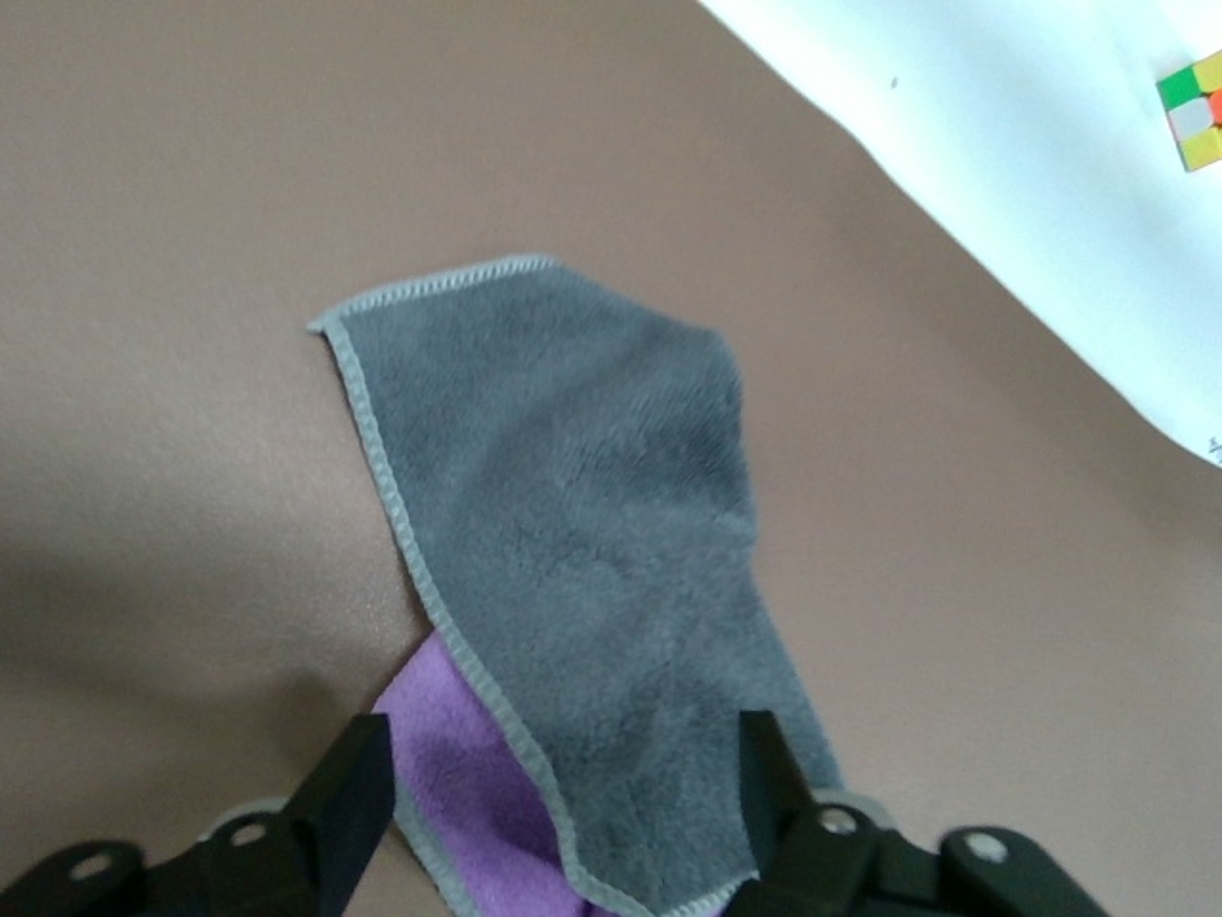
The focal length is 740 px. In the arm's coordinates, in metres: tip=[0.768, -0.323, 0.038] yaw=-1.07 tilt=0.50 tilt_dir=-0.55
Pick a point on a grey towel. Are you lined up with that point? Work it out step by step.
Grey towel: at (548, 425)
Going straight down, the gripper lands at: (526, 708)
Error right in the image ≈ 0.010 m
Error up in the image ≈ 0.075 m
Image right, in the arm's axes = (cos(yaw), sin(yaw)) = (cos(-1.07), sin(-1.07)) = (0.480, -0.877)
Image up, in the arm's axes = (-sin(yaw), cos(yaw)) = (0.877, 0.480)
Move = error right × image right + error up × image up = 0.010 × (0.480, -0.877) + 0.075 × (0.877, 0.480) = (0.071, 0.027) m
Target = tip + move = (0.768, -0.323) + (0.071, 0.027) = (0.839, -0.296) m
Distance to move = √(0.071² + 0.027²) = 0.076 m
Lined up (within 0.02 m)? 0.076 ≥ 0.02, so no
